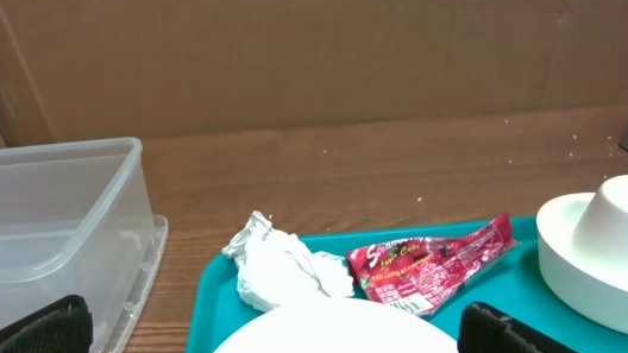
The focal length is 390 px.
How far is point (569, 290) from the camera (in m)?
0.265
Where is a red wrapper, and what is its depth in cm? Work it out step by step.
Pixel: (412, 272)
Edge pixels: (362, 288), (501, 256)
Size in pixels = sqrt((501 - 362)^2 + (288 - 256)^2) = 143 px
True size ≈ 11.2 cm
Depth = focal length * true size / size in pixels = 390 * 11.2 / 143 = 30.5 cm
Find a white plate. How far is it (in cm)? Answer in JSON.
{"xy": [351, 339], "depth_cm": 25.6}
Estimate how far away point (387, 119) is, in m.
0.605
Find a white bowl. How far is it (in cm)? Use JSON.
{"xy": [597, 227], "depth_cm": 25.4}
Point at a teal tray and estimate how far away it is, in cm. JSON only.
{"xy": [509, 287], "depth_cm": 29.9}
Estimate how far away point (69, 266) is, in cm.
23.1
